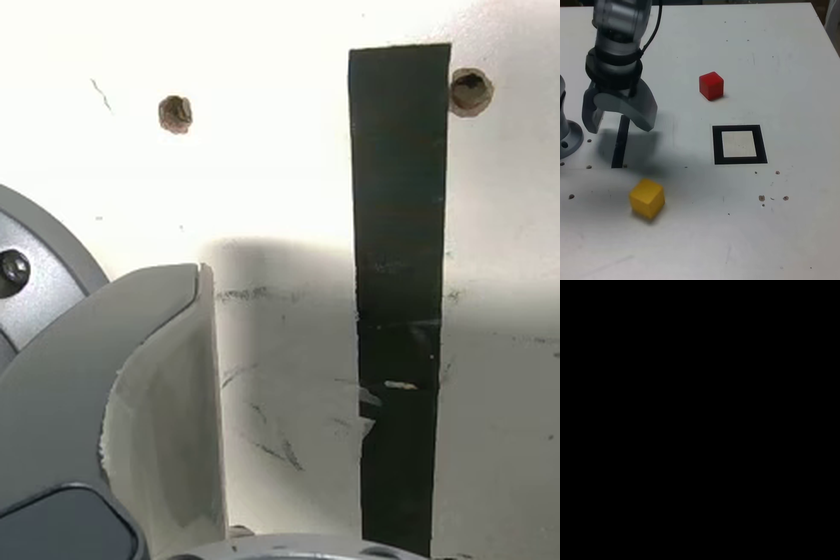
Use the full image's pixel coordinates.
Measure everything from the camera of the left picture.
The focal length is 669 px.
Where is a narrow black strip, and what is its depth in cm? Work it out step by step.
Pixel: (400, 265)
Endpoints: (355, 298), (441, 298)
Apparent size = 441 - 355 = 86 px
True size ≈ 2.0 cm
Distance = focal length · true size / apparent size = 669 · 2.0 / 86 = 15.6 cm
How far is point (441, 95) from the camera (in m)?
0.14
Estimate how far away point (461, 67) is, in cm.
13.2
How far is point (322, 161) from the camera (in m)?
0.15
